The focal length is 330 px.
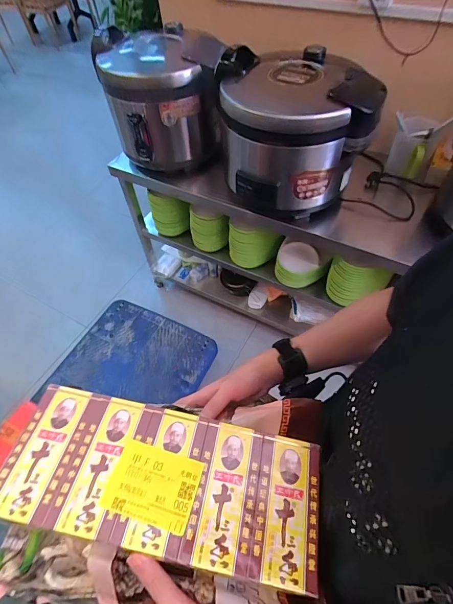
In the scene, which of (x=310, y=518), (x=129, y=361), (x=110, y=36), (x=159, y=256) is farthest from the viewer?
(x=159, y=256)

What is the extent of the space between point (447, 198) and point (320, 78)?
487 millimetres

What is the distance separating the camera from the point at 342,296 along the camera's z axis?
3.896ft

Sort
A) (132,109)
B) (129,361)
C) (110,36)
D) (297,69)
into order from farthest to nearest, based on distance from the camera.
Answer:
(129,361), (110,36), (132,109), (297,69)

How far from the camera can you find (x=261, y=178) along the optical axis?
35.91 inches

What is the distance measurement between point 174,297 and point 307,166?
1.290m

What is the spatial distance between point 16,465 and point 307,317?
4.196 feet

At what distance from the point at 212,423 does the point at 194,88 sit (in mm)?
1057

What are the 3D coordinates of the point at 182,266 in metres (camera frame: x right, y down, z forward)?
(-0.244, -0.196, 1.830)

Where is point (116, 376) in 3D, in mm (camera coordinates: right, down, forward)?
(-498, 338, 1489)

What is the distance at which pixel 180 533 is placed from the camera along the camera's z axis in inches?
11.02

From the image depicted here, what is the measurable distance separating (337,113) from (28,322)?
5.736ft

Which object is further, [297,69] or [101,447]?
[297,69]

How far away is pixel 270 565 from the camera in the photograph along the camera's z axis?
0.899 feet

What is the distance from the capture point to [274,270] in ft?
4.273

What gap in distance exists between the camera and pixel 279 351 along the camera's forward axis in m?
0.442

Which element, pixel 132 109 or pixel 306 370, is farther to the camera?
pixel 132 109

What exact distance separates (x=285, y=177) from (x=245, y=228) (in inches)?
12.62

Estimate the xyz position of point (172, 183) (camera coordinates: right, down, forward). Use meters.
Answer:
(-0.202, -0.439, 1.216)

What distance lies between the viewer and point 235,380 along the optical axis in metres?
0.408

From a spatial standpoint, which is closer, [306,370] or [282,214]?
[306,370]

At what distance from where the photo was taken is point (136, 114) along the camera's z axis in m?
1.055

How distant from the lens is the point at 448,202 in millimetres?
938
